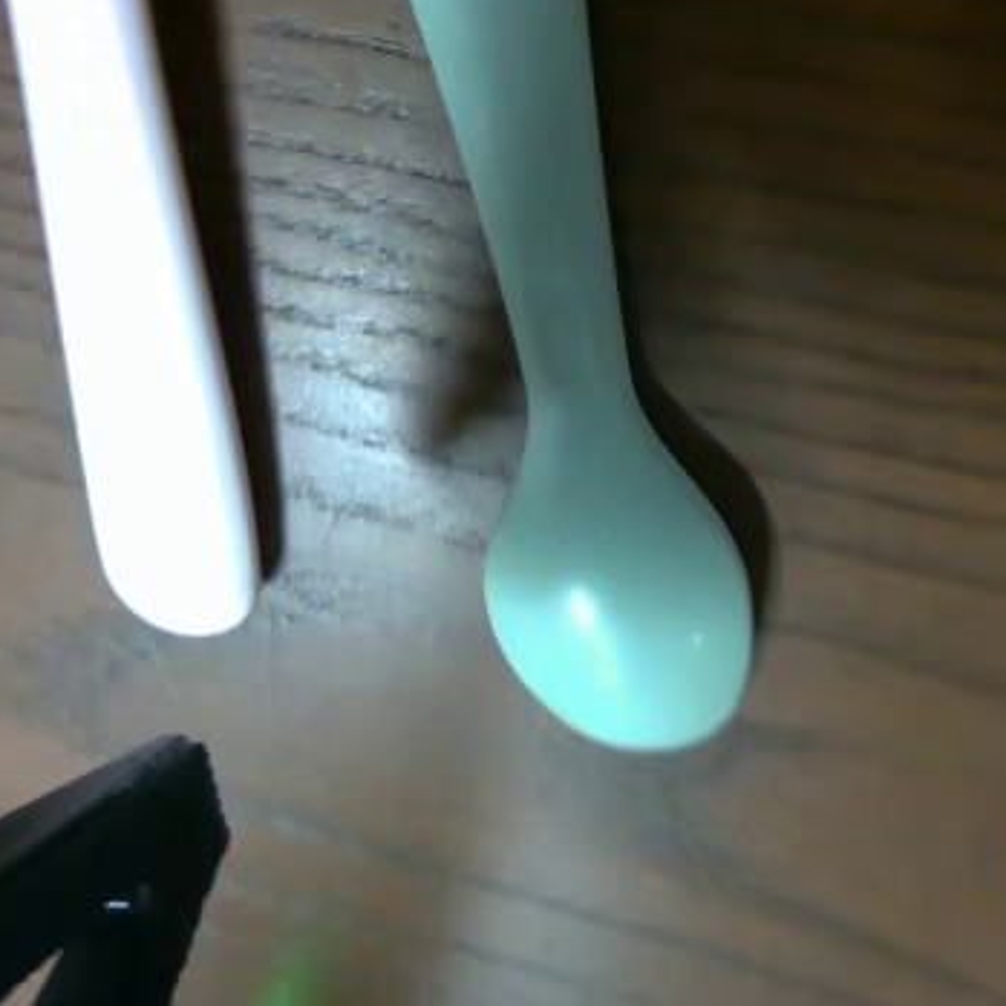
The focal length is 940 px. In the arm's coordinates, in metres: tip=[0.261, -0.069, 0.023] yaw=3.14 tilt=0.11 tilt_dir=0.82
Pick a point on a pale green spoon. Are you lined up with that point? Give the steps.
Pale green spoon: pixel (621, 601)
Going straight down, the gripper lands at: (624, 648)
Error right in the picture: about 0.000 m
Error up in the picture: about 0.007 m
Picture right, in the arm's axes = (cos(yaw), sin(yaw)) = (cos(3.14), sin(3.14)) = (-1.000, 0.002)
Picture up, in the arm's axes = (-sin(yaw), cos(yaw)) = (-0.002, -1.000)
Move = error right * picture right + error up * picture up = 0.000 * (-1.000, 0.002) + 0.007 * (-0.002, -1.000) = (0.000, -0.007) m
Goal = tip + move = (0.261, -0.069) + (0.000, -0.007) = (0.261, -0.076) m
Length of the move = sqrt(0.000^2 + (-0.007)^2) = 0.007 m
Lined up (within 0.02 m)? 0.007 < 0.02, so yes
